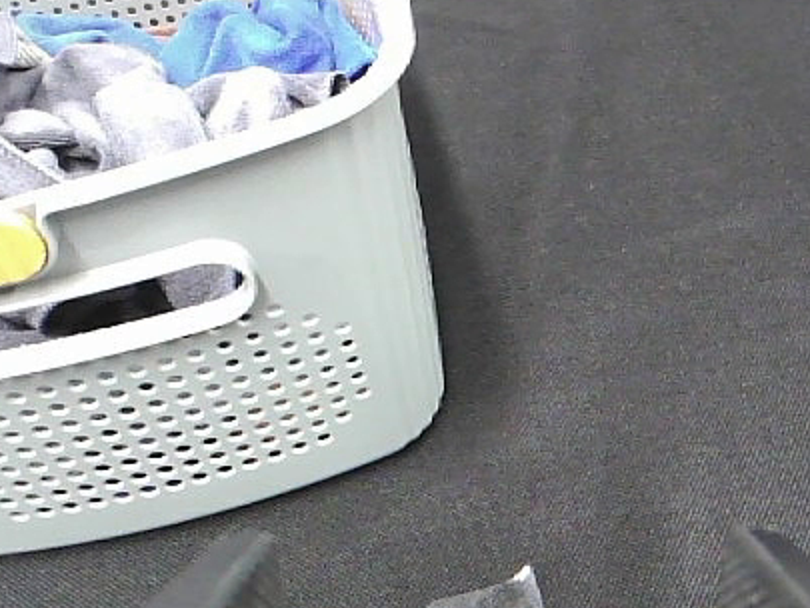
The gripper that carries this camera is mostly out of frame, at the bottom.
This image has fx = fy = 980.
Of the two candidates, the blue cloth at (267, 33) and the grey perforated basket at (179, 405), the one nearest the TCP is the grey perforated basket.
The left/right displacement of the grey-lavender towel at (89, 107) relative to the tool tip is 0.17 meters left.
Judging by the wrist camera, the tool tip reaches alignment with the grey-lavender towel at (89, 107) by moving up.
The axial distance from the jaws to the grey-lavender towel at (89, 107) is 0.34 meters.
